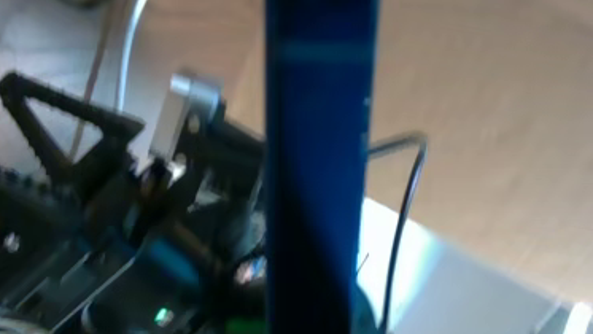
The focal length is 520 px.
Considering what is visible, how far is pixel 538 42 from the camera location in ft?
2.503

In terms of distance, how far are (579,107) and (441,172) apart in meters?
0.227

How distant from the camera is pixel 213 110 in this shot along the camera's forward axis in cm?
23.4

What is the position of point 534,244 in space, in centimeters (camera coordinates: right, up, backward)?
(40.3, -13.0, -85.7)

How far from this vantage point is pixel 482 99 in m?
0.813

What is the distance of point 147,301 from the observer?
0.255 meters

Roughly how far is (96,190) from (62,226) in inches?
4.54

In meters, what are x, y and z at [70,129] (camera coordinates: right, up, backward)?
(-0.206, 0.034, -0.478)

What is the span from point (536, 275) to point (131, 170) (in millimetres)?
790

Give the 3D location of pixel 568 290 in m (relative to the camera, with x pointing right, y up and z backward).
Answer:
(0.469, -0.212, -0.866)

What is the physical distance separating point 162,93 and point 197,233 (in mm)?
406

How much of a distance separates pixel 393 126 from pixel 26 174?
1.922ft

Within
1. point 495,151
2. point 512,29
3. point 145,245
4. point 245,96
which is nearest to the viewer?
point 145,245

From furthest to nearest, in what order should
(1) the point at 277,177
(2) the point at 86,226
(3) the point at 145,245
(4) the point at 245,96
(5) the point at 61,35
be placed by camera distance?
1. (4) the point at 245,96
2. (5) the point at 61,35
3. (3) the point at 145,245
4. (2) the point at 86,226
5. (1) the point at 277,177

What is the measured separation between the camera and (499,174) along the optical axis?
838 mm

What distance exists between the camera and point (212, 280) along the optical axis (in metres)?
0.274

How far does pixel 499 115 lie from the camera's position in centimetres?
81.1

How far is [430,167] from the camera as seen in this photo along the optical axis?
874mm

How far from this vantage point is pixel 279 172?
0.055 m

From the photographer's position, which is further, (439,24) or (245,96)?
(245,96)

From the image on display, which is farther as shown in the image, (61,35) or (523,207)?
(523,207)

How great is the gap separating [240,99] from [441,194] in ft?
1.276

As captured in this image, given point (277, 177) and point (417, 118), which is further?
point (417, 118)
